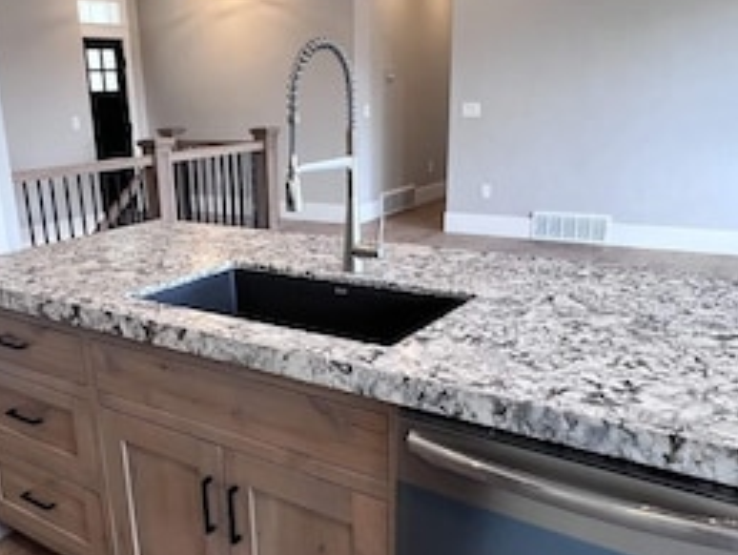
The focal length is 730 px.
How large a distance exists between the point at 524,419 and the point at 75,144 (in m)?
7.27

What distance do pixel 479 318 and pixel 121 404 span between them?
0.86 m

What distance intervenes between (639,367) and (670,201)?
536 cm

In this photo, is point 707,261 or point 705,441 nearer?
point 705,441

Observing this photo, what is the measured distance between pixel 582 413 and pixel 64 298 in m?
1.19

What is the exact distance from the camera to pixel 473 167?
22.5 ft

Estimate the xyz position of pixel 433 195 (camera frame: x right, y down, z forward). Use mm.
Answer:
(700, -941, 9070)

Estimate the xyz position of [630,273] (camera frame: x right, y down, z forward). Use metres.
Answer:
(0.62, 0.00, 1.86)

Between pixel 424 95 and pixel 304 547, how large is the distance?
7.79 m

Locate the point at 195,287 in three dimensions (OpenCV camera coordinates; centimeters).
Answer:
(-47, 3, 189)

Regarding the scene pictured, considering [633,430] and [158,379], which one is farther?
[158,379]

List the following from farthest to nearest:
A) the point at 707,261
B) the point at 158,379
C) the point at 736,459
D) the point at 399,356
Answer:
1. the point at 707,261
2. the point at 158,379
3. the point at 399,356
4. the point at 736,459

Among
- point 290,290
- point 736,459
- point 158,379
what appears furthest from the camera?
point 290,290

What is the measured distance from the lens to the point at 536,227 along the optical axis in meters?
6.65

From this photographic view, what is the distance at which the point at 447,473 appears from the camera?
1194 millimetres

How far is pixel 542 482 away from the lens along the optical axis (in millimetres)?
1103

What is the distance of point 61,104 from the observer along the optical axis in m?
7.15

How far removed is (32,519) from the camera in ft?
6.62

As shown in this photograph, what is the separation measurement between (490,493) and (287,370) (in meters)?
0.42

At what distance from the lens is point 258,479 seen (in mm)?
1471

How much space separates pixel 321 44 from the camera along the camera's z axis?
1.71 metres

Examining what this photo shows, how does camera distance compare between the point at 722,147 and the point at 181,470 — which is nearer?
the point at 181,470

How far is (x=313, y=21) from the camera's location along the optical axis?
293 inches
